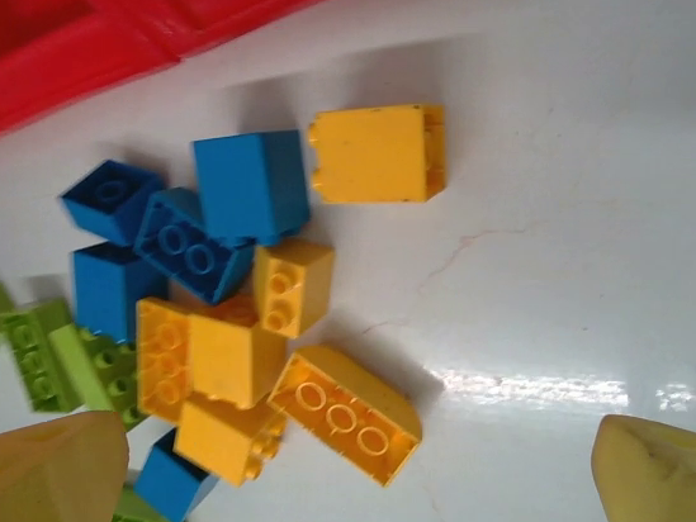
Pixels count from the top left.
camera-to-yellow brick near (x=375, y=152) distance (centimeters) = 16.5
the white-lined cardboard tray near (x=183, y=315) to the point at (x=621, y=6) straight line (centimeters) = not in this picture
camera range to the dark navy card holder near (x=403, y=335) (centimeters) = not in this picture
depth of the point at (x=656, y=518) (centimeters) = 7.6
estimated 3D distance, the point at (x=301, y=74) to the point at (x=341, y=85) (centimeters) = 1.8
